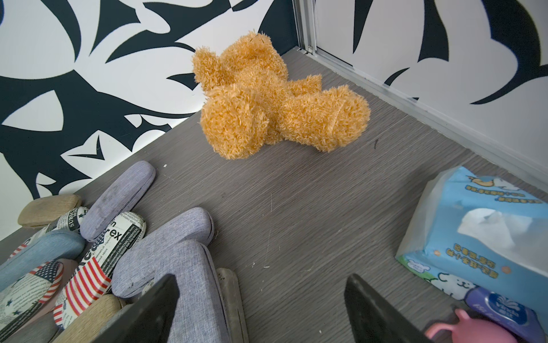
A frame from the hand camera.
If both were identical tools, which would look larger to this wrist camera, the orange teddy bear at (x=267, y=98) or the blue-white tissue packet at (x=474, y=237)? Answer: The blue-white tissue packet.
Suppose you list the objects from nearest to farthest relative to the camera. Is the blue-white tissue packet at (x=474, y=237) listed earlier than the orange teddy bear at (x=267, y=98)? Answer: Yes.
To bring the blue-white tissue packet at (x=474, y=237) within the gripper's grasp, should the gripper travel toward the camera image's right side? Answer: Yes.
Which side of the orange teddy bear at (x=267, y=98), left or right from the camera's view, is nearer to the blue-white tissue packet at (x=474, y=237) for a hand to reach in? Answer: Right.
